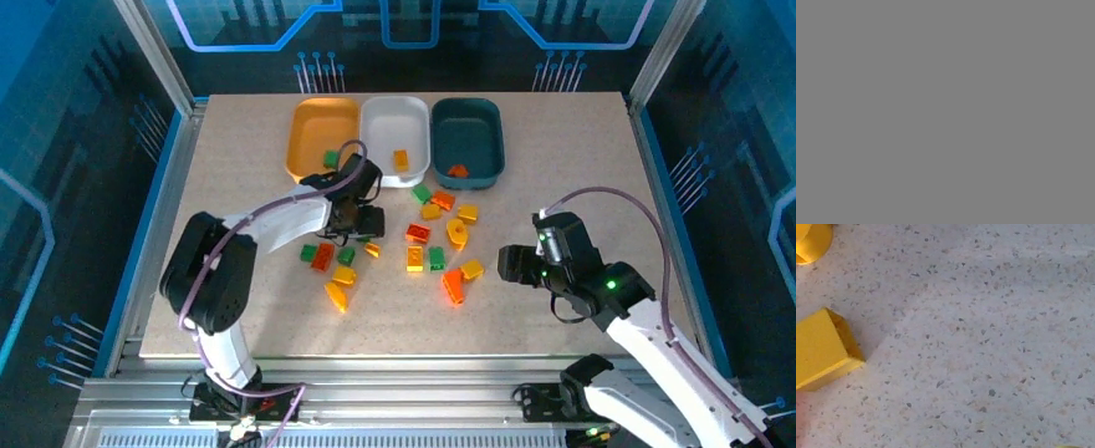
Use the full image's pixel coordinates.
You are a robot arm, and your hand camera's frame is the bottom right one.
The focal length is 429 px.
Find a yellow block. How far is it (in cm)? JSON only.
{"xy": [812, 350], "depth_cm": 22.9}
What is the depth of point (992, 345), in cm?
23.9
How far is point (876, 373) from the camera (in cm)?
25.1
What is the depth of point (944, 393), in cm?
24.0
